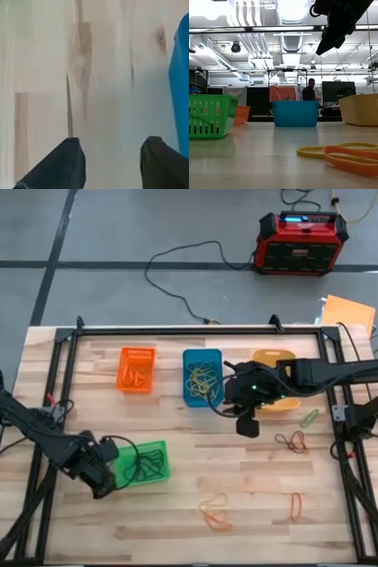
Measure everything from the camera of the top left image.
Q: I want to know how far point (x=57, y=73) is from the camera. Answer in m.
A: 0.304 m
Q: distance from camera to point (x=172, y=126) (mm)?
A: 293 mm
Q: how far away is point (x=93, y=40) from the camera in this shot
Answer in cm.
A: 31.4 cm
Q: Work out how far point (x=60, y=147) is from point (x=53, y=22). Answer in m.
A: 0.236 m
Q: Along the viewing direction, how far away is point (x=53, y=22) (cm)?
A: 31.9 cm
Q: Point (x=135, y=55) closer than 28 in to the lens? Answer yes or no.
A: yes
